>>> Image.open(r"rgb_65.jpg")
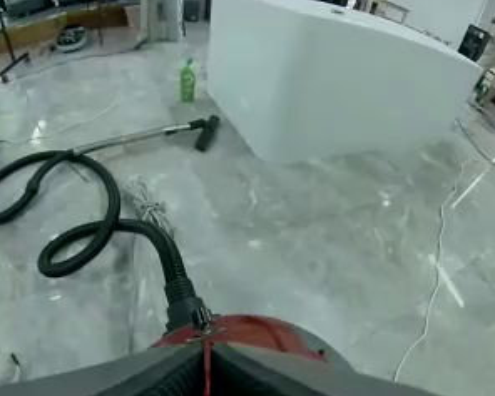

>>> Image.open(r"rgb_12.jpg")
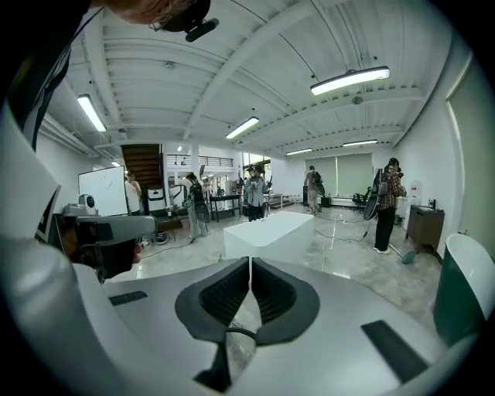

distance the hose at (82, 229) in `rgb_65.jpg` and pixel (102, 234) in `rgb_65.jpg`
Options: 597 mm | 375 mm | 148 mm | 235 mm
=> 148 mm
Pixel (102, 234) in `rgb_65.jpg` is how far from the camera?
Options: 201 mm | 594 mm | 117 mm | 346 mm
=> 594 mm
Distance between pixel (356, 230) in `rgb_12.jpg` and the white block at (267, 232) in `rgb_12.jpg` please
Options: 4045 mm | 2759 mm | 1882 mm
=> 2759 mm
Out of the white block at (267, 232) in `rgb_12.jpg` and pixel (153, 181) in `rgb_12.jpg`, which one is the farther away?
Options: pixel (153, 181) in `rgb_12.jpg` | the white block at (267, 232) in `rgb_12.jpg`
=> pixel (153, 181) in `rgb_12.jpg`
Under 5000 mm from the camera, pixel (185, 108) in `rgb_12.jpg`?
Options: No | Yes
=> Yes
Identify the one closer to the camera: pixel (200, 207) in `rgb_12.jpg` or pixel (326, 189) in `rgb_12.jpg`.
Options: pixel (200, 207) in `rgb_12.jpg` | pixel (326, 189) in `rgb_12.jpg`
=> pixel (200, 207) in `rgb_12.jpg`
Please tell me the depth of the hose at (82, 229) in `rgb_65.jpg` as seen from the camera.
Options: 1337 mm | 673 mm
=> 673 mm
